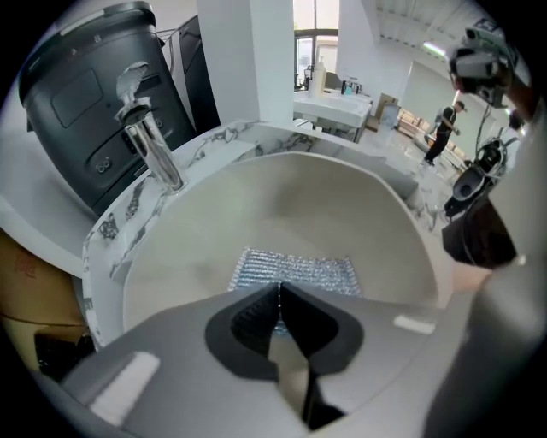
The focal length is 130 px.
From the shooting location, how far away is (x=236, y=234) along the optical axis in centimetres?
21.7

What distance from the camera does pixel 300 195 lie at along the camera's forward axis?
20.0cm

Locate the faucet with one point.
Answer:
(149, 140)

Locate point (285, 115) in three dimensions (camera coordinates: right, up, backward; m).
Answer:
(0.035, 0.407, -0.429)

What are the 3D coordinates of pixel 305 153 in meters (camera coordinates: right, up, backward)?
(0.043, 0.096, -0.175)

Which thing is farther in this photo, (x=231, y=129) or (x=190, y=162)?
(x=231, y=129)

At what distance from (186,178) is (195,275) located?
173mm

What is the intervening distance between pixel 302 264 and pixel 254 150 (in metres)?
0.258

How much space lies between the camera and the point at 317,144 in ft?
0.673

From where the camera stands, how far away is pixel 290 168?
0.192 metres

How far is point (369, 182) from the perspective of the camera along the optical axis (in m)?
0.120

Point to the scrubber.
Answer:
[294, 272]

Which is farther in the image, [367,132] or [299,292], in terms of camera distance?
[367,132]

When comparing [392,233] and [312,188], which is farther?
[312,188]

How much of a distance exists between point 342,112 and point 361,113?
0.374 feet

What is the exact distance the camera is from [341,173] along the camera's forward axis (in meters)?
0.146

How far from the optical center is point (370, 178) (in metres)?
0.118

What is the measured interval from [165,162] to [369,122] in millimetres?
4242

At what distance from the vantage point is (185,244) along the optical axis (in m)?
0.176
